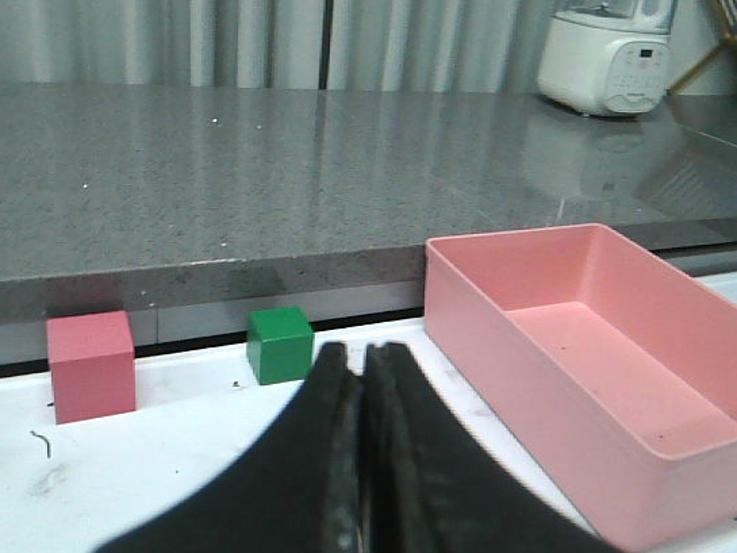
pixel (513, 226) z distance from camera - 0.745 meters
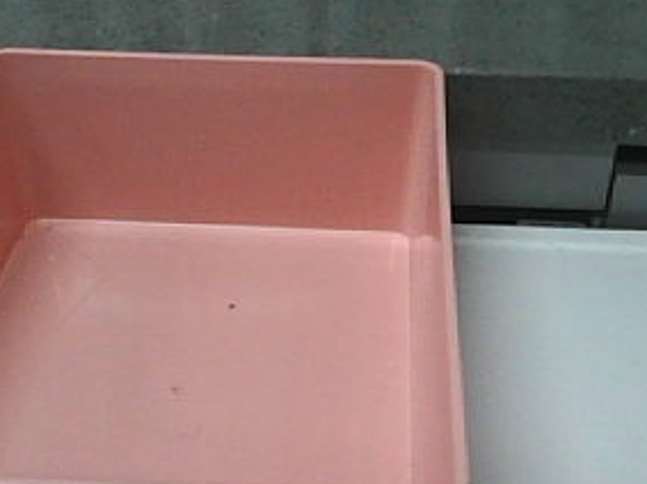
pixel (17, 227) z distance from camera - 0.622 meters
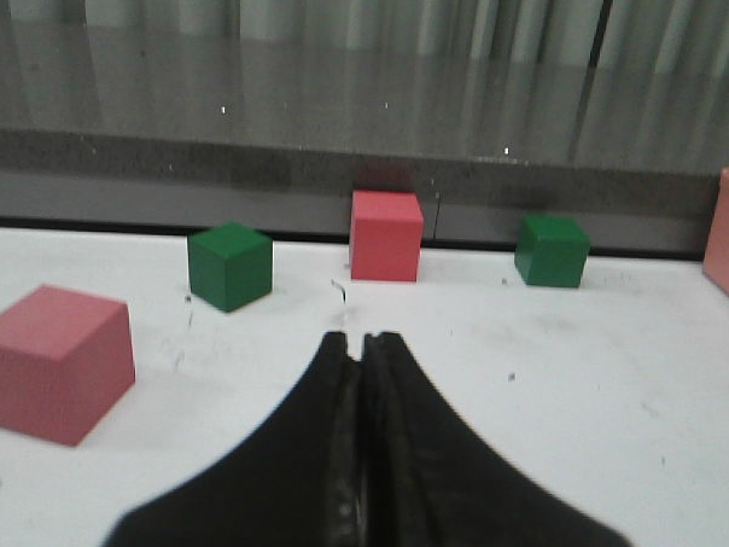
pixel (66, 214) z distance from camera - 0.569 meters
